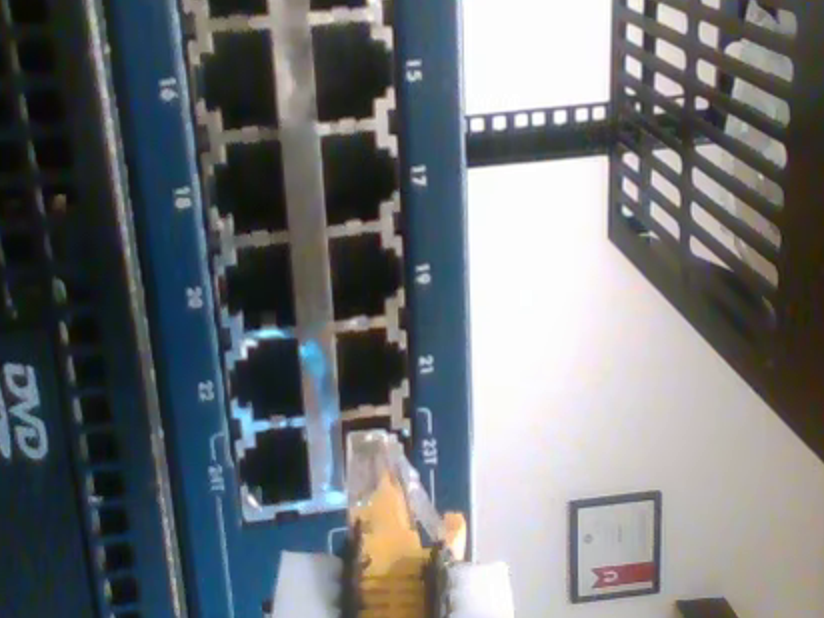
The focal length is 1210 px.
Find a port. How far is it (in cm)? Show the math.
Pixel: (353, 63)
Edge pixels: (349, 22), (356, 117)
Span in the image = √((356 − 349)² + (117 − 22)²) = 95 px
Real span ≈ 1.2 cm
Depth = focal length × real span / span in the image = 1210 × 1.2 / 95 = 15.3 cm
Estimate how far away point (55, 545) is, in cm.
16.2
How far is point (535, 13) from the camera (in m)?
2.766
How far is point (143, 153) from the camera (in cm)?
15.5
